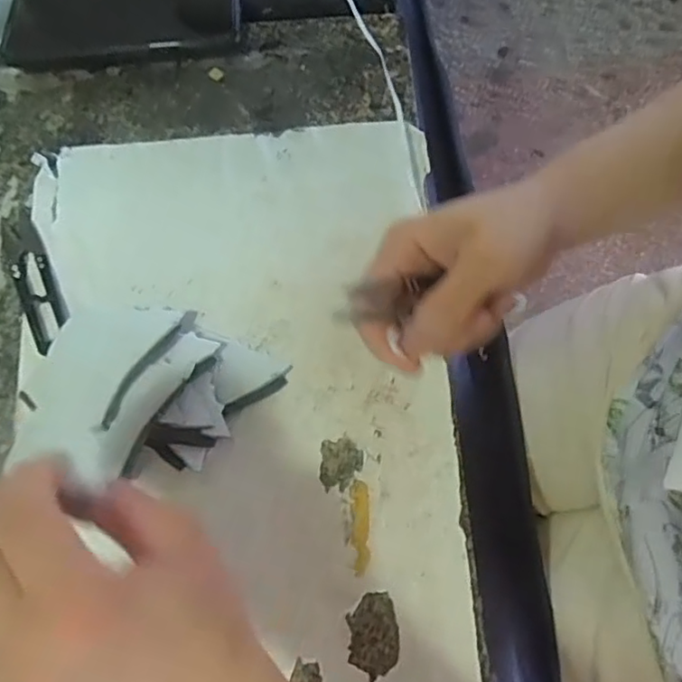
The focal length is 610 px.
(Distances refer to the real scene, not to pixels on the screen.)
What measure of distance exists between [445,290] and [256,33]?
0.285 m

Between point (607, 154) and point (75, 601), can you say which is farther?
point (607, 154)

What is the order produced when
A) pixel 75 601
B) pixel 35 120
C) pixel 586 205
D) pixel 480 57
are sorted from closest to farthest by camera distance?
pixel 75 601
pixel 586 205
pixel 35 120
pixel 480 57

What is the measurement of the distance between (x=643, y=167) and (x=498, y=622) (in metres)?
0.361

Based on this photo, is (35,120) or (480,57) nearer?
(35,120)

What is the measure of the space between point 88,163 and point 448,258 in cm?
27.6

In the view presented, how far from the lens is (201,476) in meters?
0.370

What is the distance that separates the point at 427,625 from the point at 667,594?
0.490ft

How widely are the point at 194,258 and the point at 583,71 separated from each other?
1224 mm

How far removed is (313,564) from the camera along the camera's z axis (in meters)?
0.361

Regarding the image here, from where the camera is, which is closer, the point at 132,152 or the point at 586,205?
the point at 586,205

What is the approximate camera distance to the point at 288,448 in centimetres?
37.6

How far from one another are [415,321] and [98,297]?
0.224 metres

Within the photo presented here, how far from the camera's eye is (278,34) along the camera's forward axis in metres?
0.432

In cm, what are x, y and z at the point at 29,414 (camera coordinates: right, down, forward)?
(-18.0, 4.0, 38.0)

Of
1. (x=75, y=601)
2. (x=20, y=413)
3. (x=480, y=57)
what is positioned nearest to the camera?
(x=75, y=601)

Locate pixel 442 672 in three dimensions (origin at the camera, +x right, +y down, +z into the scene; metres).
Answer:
(0.057, 0.179, 0.347)

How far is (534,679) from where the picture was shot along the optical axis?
0.471m

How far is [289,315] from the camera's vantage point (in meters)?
0.392

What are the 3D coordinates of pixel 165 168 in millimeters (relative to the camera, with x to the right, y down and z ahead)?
(-118, -119, 417)

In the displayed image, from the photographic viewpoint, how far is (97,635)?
0.221m

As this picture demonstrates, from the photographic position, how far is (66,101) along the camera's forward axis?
0.434m

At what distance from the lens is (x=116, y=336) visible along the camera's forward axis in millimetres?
387
